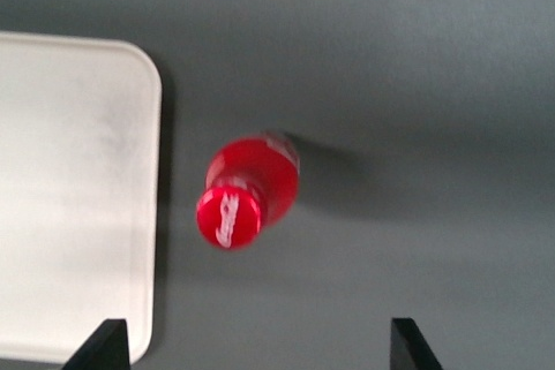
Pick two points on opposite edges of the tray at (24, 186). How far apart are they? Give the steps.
Actual size ≈ 27.0 cm
Opposite edges: (22, 359), (35, 36)
Apparent size = √((35 − 22)² + (359 − 36)²) = 323 px
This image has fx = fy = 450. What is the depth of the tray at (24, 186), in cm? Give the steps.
Distance = focal length × actual size / apparent size = 450 × 27.0 / 323 = 37.6 cm
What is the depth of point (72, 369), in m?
0.109
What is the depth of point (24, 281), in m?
0.370
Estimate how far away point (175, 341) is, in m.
0.376
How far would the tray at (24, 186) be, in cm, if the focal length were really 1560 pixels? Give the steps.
Distance = focal length × actual size / apparent size = 1560 × 27.0 / 323 = 130.4 cm
